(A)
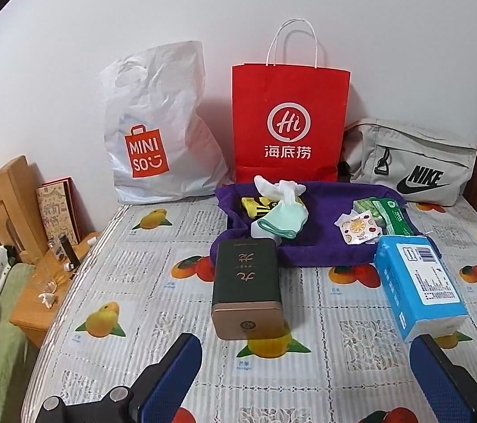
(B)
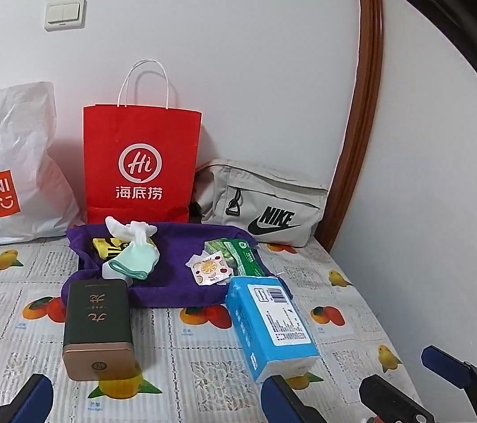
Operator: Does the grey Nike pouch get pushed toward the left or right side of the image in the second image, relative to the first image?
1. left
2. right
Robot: 1
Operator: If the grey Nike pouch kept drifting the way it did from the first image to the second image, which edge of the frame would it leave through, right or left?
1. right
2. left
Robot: 2
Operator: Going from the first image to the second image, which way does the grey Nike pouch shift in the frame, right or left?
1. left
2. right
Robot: 1
